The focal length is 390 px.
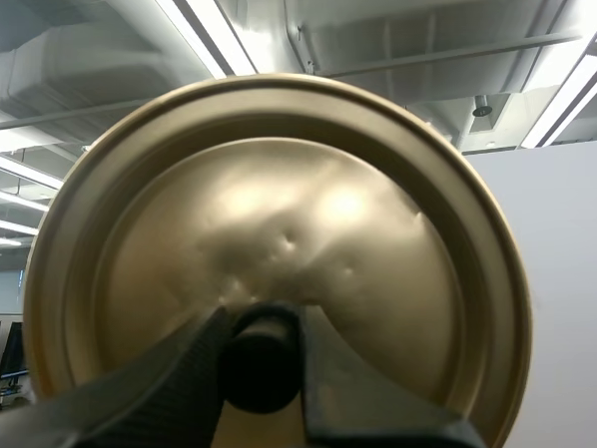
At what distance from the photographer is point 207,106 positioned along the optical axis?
155mm

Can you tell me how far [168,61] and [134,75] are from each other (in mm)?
266

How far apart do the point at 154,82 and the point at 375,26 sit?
1.316 m

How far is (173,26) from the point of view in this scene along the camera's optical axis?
6.093 ft

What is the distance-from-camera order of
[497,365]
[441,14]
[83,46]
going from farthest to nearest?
1. [83,46]
2. [441,14]
3. [497,365]

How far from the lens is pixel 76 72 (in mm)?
2235

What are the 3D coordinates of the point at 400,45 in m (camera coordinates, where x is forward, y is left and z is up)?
(2.087, -0.555, 0.971)

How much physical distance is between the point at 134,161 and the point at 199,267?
0.049m

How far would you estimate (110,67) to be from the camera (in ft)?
7.164

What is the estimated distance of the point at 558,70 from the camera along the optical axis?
86.71 inches

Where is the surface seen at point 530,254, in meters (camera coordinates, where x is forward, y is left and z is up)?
(0.504, -0.307, -0.041)

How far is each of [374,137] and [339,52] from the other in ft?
7.247

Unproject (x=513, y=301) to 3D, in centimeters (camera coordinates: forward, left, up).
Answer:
(14.3, -8.1, -2.9)

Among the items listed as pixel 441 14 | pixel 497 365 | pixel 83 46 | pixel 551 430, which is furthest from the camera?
pixel 83 46

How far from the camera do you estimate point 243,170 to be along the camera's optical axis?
0.512 ft

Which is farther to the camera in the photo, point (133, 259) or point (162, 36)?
point (162, 36)

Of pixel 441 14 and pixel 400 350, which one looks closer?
pixel 400 350

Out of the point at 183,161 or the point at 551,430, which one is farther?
the point at 551,430

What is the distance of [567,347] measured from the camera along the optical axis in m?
0.473

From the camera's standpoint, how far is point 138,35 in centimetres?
216.3

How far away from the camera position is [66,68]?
2.276 meters

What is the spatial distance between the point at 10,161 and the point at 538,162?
4.318m

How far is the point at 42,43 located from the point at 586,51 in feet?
9.961
